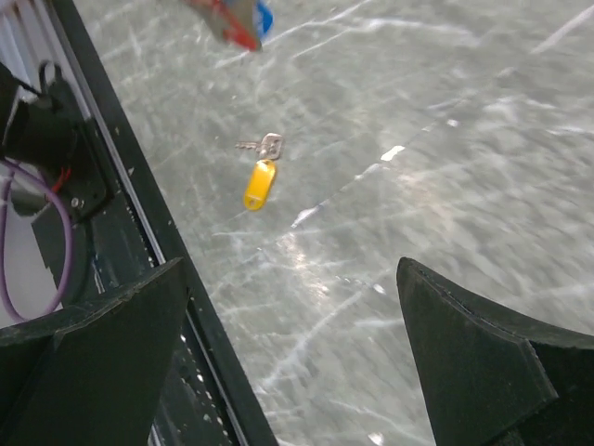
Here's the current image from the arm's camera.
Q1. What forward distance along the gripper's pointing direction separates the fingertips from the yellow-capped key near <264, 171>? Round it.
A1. 17 cm

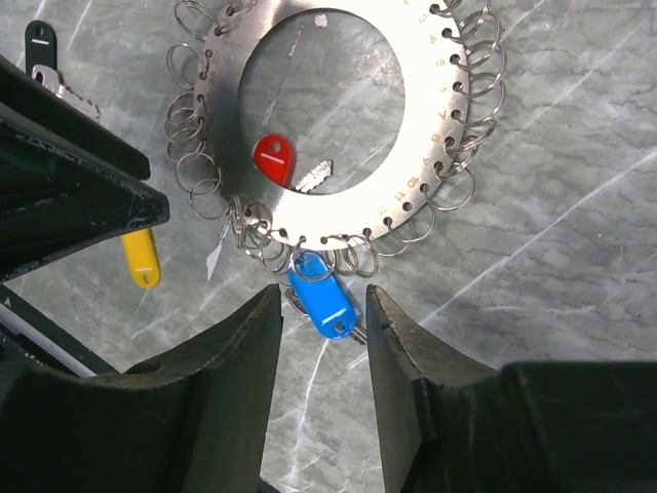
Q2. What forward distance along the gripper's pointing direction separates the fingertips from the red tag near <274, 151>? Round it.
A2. 9 cm

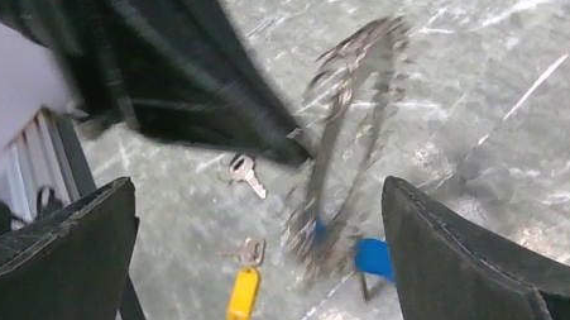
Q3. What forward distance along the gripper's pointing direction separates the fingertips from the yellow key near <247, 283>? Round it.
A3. 8 cm

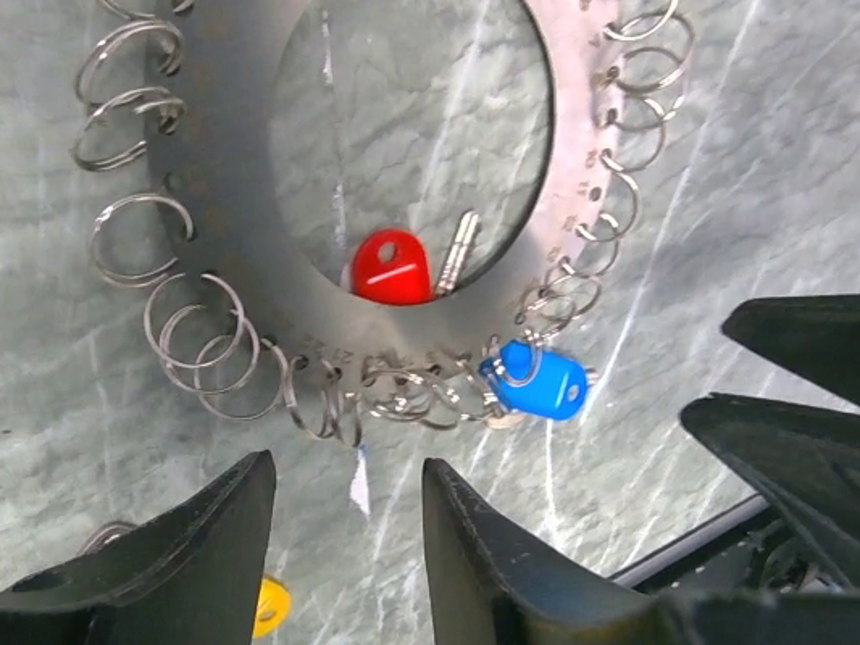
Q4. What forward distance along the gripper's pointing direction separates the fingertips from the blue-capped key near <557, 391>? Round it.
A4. 6 cm

